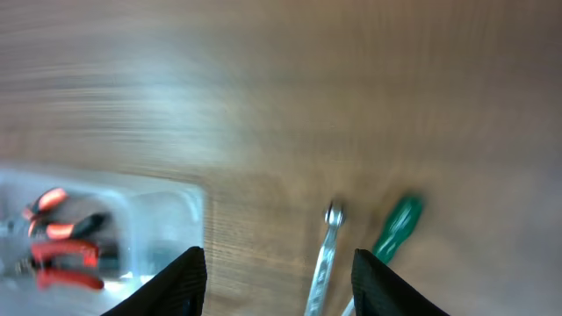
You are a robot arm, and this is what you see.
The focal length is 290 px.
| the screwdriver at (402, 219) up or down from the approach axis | down |
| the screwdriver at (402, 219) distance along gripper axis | 9 centimetres |
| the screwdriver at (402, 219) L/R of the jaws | right |
